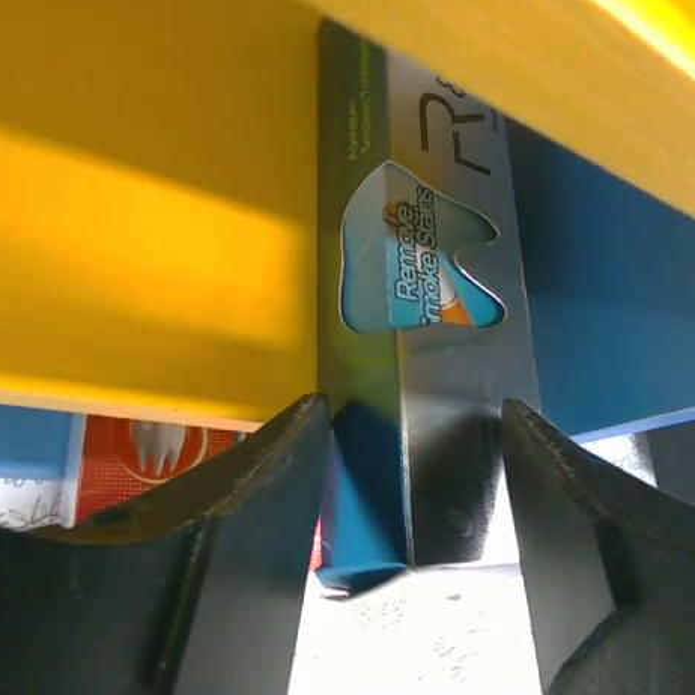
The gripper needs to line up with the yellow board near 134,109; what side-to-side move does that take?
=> 0.077 m left.
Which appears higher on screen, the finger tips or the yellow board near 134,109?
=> The yellow board near 134,109.
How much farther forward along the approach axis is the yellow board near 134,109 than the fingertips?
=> About 0.068 m.
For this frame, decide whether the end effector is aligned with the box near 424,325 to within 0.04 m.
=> Yes.
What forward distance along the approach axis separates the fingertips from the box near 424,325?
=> About 0.012 m.
